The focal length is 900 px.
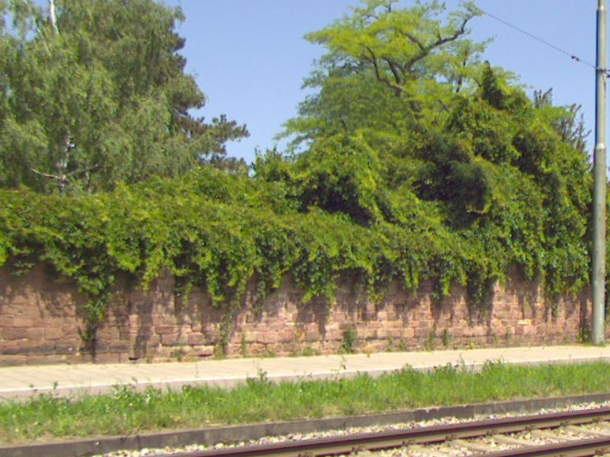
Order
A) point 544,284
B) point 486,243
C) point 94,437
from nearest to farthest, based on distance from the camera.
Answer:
point 94,437, point 486,243, point 544,284

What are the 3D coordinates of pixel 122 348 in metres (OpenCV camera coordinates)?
(-2.89, 1.85, 14.59)

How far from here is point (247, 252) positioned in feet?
51.6

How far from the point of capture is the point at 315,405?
10023 millimetres

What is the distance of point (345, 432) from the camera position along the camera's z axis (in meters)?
9.66

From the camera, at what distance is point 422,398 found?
422 inches

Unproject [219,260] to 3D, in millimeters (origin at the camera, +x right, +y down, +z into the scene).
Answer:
(-1437, 543, 15539)

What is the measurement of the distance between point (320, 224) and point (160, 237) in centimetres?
365

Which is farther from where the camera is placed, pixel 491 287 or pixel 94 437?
pixel 491 287

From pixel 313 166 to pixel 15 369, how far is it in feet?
23.9

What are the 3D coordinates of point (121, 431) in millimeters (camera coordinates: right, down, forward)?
(-1704, 1833, 8479)

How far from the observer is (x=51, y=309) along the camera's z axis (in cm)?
1408

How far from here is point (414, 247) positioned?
1829 centimetres

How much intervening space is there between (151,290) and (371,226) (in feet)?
16.8

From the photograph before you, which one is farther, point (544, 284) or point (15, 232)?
point (544, 284)

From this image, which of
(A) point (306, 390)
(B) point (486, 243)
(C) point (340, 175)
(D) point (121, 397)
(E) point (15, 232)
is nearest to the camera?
(D) point (121, 397)

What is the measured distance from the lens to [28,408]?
351 inches

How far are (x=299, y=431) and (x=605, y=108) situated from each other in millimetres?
15666

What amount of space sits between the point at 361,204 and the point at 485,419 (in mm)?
8719

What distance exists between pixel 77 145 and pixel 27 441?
22.3 meters

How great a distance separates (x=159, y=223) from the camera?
1468 cm

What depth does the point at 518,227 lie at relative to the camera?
20.4 metres

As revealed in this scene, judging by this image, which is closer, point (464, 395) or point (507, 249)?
point (464, 395)
